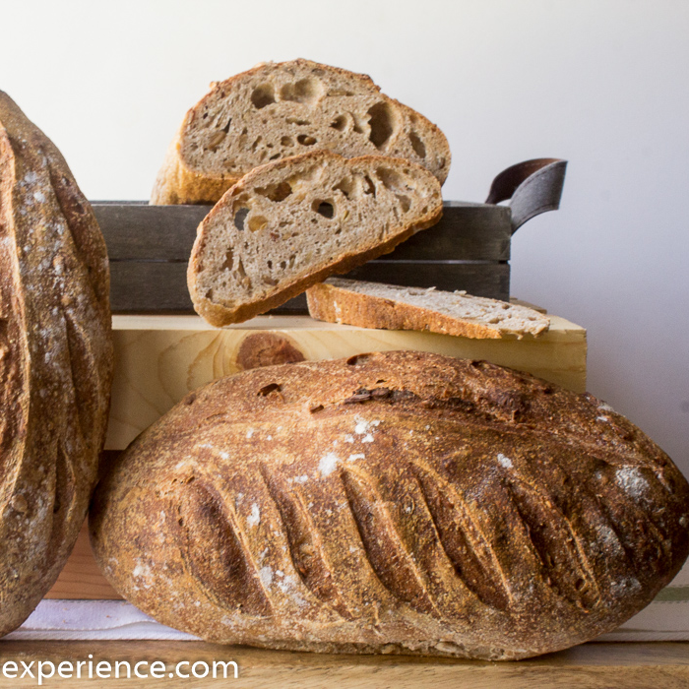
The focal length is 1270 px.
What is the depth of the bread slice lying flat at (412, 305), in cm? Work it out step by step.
Opposite edges: (306, 297), (549, 325)
Actual size: about 12.8 cm
Size in pixels = sqrt((549 - 306)^2 + (325 - 297)^2) = 245 px
Distance from the camera = focal length * actual size / size in pixels = 1270 * 12.8 / 245 = 66.4 cm
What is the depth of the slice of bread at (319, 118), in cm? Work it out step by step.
Opposite edges: (155, 178), (451, 154)
Actual size: about 16.8 cm
Size in pixels = sqrt((451 - 155)^2 + (178 - 154)^2) = 297 px
Distance from the camera = focal length * actual size / size in pixels = 1270 * 16.8 / 297 = 71.8 cm
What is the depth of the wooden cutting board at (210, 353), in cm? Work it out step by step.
Opposite edges: (110, 386), (585, 386)
Actual size: about 25.2 cm
Size in pixels = 585 - 110 = 475 px
Distance from the camera = focal length * actual size / size in pixels = 1270 * 25.2 / 475 = 67.4 cm
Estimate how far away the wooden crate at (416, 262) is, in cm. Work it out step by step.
Opposite edges: (109, 256), (509, 256)
Actual size: about 22.9 cm
Size in pixels = 509 - 109 = 400 px
Distance from the camera = focal length * actual size / size in pixels = 1270 * 22.9 / 400 = 72.7 cm
